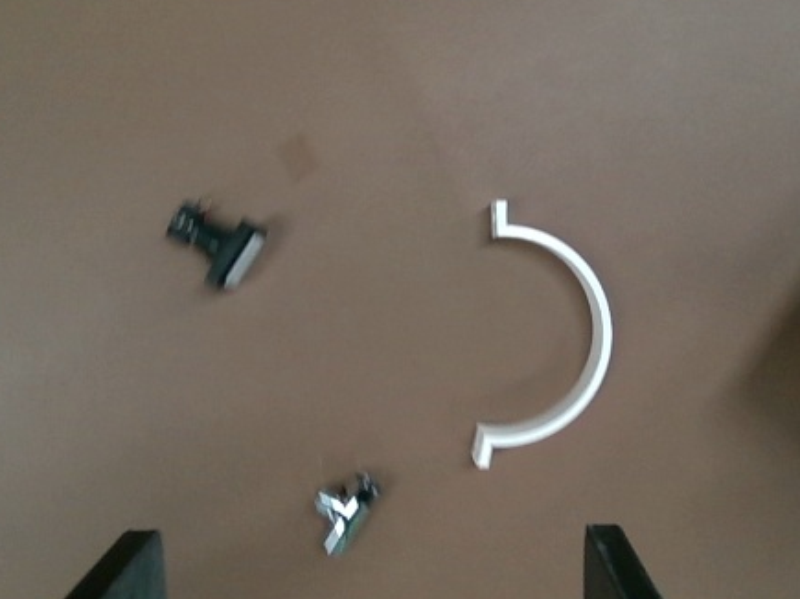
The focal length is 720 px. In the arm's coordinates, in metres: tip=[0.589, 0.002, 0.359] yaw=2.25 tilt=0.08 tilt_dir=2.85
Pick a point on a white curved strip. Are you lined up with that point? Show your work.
White curved strip: pixel (493, 436)
Spot straight below the gripper: (378, 337)
Gap right in the picture: about 0.084 m
Gap up in the picture: about -0.074 m
Picture right, in the arm's axes = (cos(yaw), sin(yaw)) = (cos(2.25), sin(2.25)) = (-0.628, 0.778)
Picture up, in the arm's axes = (-sin(yaw), cos(yaw)) = (-0.778, -0.628)
Move = gap right * picture right + gap up * picture up = 0.084 * (-0.628, 0.778) + (-0.074) * (-0.778, -0.628) = (0.005, 0.112) m
Goal = tip + move = (0.589, 0.002) + (0.005, 0.112) = (0.594, 0.114) m
Length of the move = sqrt(0.005^2 + 0.112^2) = 0.112 m
Lined up (within 0.02 m)? 0.112 >= 0.02, so no
